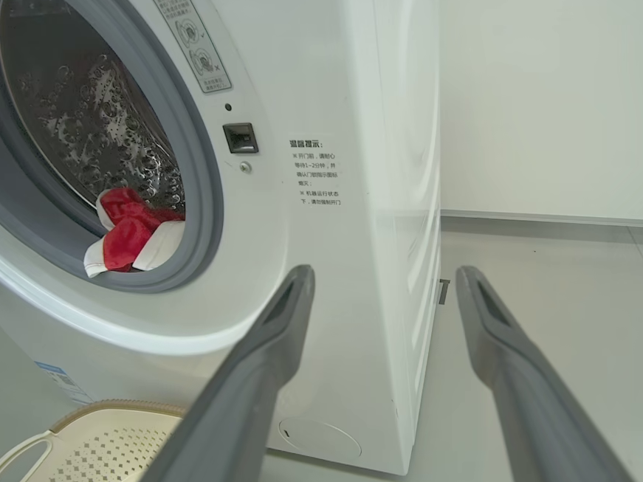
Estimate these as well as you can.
(1) Estimate depth: the clothes at <131, 232>.
(a) 1.02 metres
(b) 1.53 metres
(c) 0.68 metres
(d) 0.45 metres
Solution: d
(2) In this image, is the spot at <332, 86> over 0.5 metres away from the camera?
(a) No
(b) Yes
Solution: a
(3) Where along the depth axis is the basket at <90, 450>, counting from the camera?
(a) 0.31 metres
(b) 0.79 metres
(c) 0.49 metres
Solution: c
(4) What's the z-distance of the spot at <150, 420> from the camera?
(a) 0.25 metres
(b) 0.49 metres
(c) 0.96 metres
Solution: b
